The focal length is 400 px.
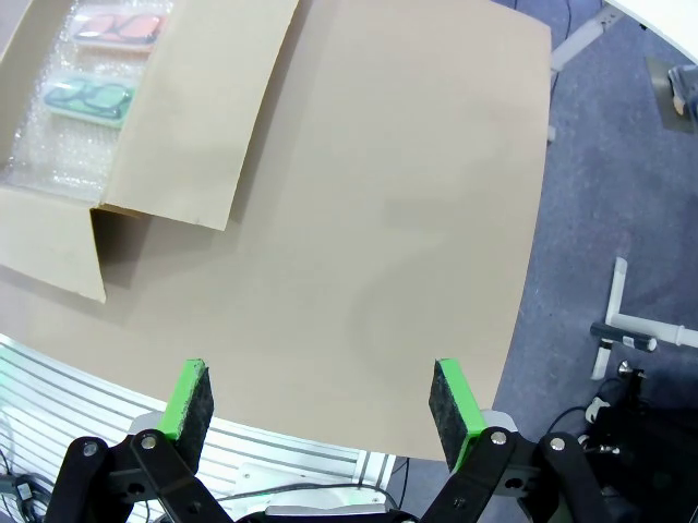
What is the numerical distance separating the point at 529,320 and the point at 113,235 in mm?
1356

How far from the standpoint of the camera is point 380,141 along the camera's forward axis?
1.391 ft

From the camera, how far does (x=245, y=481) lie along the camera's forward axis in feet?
1.848

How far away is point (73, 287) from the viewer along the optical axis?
367 mm

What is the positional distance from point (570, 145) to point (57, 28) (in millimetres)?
1642

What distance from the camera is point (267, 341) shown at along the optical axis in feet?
1.389

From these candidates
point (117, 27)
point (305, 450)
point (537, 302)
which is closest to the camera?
point (117, 27)

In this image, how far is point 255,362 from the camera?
16.67 inches

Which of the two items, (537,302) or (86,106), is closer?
(86,106)

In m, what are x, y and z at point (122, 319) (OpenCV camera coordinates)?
(-0.270, 0.060, 0.413)

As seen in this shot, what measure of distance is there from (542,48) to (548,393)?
4.335 ft

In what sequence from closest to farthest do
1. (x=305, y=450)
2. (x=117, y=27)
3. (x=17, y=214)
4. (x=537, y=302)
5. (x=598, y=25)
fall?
(x=17, y=214)
(x=117, y=27)
(x=305, y=450)
(x=598, y=25)
(x=537, y=302)

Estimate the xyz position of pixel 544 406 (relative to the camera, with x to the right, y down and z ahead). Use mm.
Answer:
(769, 544, 1359)

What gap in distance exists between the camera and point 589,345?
136.7 cm

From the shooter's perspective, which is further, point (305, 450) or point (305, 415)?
point (305, 450)

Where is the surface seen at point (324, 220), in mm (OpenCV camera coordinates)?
(-27, -52, 423)

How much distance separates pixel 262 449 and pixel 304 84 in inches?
20.62

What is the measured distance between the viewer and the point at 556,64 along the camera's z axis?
846 mm

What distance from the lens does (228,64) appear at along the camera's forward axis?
0.356 m

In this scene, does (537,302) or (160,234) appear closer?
(160,234)

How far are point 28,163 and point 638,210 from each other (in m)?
1.957

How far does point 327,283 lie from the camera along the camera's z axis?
1.394 feet

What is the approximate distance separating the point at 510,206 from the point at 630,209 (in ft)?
4.574
